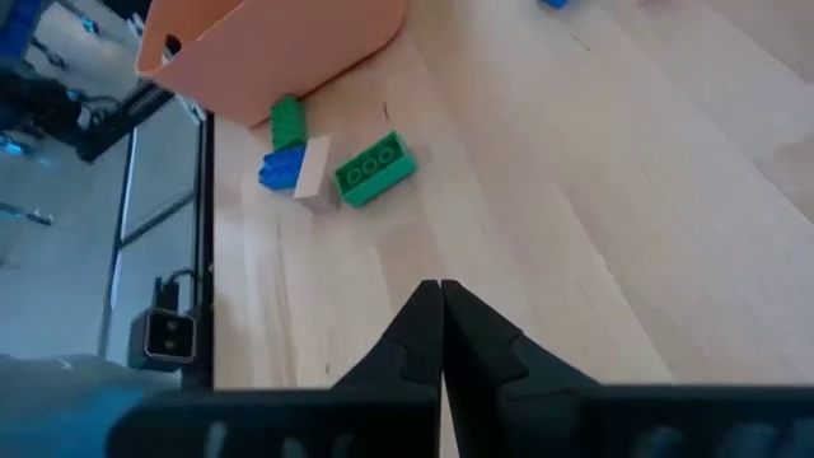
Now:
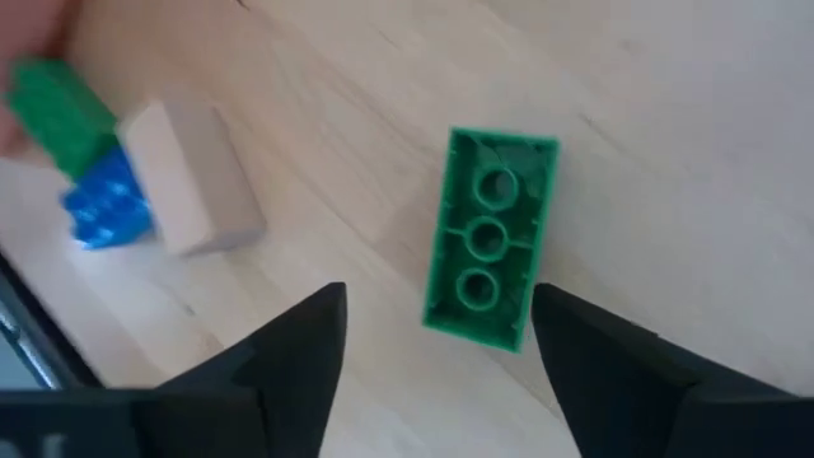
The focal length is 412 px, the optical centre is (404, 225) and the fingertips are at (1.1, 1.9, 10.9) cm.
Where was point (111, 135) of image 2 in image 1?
[303, 141]
